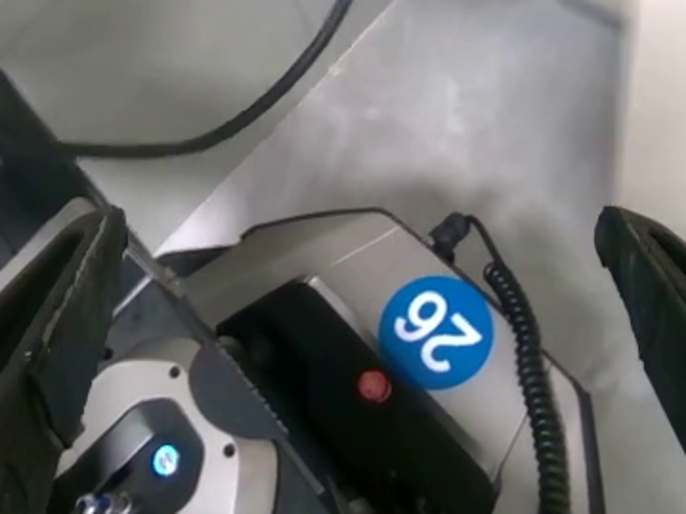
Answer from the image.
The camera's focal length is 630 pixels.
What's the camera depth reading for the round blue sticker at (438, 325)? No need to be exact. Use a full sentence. The photo places the round blue sticker at (438, 325) at a depth of 21 in.
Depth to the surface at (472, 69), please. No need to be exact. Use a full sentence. The surface at (472, 69) is at a depth of 34 in.
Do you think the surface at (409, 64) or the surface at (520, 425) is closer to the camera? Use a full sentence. Measured from the camera, the closer of the surface at (409, 64) and the surface at (520, 425) is the surface at (520, 425).
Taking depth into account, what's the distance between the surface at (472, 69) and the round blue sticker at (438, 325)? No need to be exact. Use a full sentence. The real-world distance between the surface at (472, 69) and the round blue sticker at (438, 325) is approximately 19 in.
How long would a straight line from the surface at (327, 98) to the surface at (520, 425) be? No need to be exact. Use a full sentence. The surface at (327, 98) and the surface at (520, 425) are 24 in apart.
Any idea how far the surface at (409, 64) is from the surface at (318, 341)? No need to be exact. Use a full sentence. In the real scene, the surface at (409, 64) and the surface at (318, 341) are separated by 20 in, point to point.
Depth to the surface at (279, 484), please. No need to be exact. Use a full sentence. The range from the camera to the surface at (279, 484) is 14 in.
